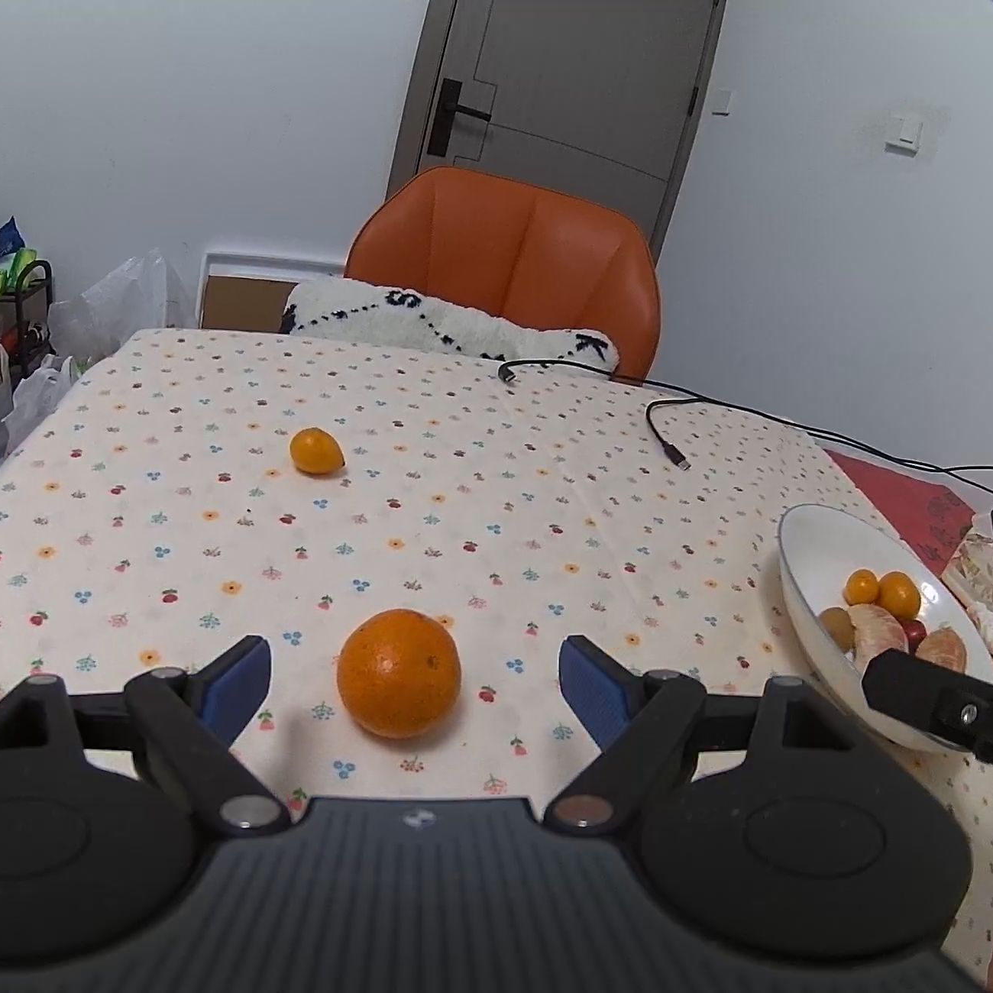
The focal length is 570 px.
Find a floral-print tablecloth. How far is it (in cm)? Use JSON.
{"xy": [156, 535], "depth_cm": 23.8}
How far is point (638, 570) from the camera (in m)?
0.287
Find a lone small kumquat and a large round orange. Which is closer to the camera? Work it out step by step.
Lone small kumquat: pixel (315, 451), depth ≈ 29.1 cm
Large round orange: pixel (398, 671), depth ≈ 16.8 cm
Compare the depths: 16.8 < 29.1
Closer to the camera: large round orange
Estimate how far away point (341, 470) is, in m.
0.307
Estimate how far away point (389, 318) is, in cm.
73.6
